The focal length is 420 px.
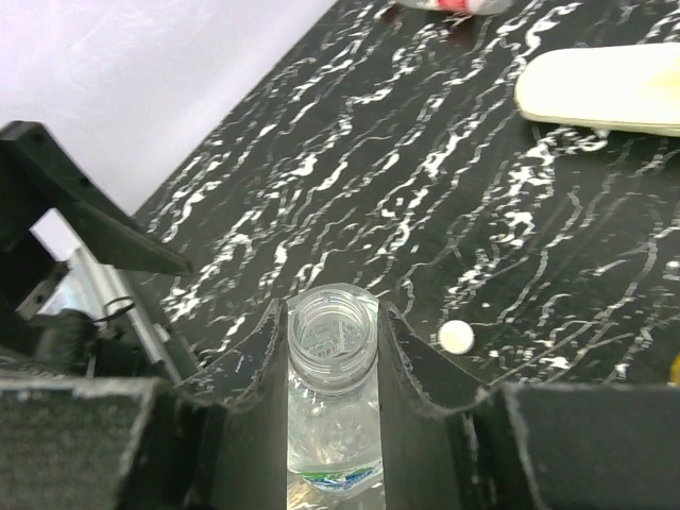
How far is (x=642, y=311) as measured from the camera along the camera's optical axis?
0.36 meters

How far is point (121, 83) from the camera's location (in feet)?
2.12

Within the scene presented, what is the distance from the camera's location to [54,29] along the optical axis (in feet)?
1.85

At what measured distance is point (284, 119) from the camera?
0.66m

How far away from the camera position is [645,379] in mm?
338

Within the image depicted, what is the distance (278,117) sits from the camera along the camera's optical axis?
671mm

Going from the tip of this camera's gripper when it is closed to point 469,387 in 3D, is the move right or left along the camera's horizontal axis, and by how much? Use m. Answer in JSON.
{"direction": "right", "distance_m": 0.024}

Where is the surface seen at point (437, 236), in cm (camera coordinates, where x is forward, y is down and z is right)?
(46.9, -2.6, 10.5)

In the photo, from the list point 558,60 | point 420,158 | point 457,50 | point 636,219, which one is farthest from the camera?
point 457,50

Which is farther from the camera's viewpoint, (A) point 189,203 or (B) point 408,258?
(A) point 189,203

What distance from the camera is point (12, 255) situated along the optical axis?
0.25 metres

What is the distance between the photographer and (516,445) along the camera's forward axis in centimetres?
3.3

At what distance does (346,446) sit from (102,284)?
659mm

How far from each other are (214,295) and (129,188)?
12.57 inches

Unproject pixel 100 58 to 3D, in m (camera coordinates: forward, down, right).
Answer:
(0.611, -0.298, -0.362)

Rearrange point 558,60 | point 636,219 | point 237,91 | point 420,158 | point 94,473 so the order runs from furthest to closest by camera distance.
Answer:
point 237,91
point 420,158
point 558,60
point 636,219
point 94,473

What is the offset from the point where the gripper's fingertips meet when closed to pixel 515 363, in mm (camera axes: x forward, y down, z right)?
(234, 77, 160)

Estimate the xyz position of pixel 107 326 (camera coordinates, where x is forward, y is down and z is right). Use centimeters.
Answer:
(62.2, 10.1, -35.6)

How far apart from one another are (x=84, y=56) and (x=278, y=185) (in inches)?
13.35

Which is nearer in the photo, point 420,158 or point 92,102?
point 420,158

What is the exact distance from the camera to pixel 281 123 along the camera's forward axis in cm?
66.2

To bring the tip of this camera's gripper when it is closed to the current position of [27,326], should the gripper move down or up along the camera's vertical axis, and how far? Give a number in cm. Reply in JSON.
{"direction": "down", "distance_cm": 2.1}

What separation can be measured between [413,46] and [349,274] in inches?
14.37

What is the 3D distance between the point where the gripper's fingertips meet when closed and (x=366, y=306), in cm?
1.8

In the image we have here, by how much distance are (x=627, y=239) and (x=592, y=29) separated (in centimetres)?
28.3

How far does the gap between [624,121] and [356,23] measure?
46.8 centimetres

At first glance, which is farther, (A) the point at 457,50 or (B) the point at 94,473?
(A) the point at 457,50
